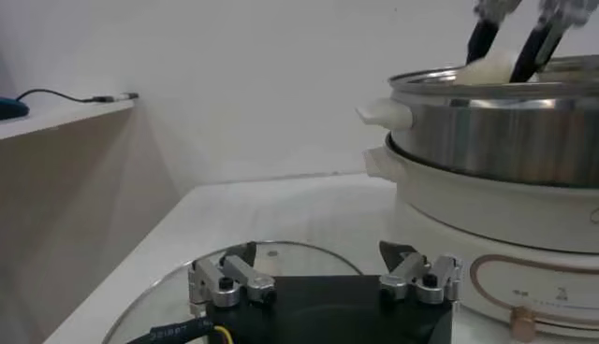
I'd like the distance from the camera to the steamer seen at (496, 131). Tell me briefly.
Somewhere near 228 mm.
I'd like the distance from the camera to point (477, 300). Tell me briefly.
Somewhere near 278 mm.
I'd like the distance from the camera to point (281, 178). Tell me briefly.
Somewhere near 714 mm.
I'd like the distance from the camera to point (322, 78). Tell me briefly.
Somewhere near 631 mm.
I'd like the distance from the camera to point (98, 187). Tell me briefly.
Somewhere near 742 mm.
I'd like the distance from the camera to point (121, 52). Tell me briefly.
Somewhere near 631 mm.
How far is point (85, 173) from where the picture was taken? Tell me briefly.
729 mm or so.
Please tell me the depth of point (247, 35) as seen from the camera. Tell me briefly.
Roughly 609 mm.
